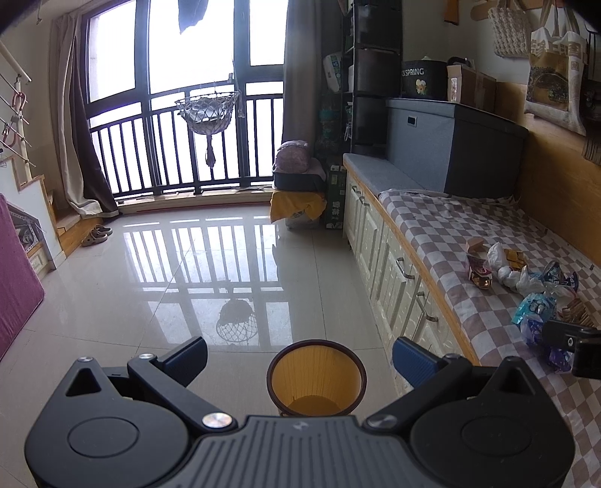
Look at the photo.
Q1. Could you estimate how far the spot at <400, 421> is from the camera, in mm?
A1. 59mm

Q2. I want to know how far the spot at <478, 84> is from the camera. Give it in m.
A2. 0.812m

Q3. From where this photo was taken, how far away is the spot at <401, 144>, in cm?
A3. 121.2cm

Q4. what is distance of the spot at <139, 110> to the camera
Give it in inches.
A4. 72.9in

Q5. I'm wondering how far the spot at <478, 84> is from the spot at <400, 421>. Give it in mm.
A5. 1358mm

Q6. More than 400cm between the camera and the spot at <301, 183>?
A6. no

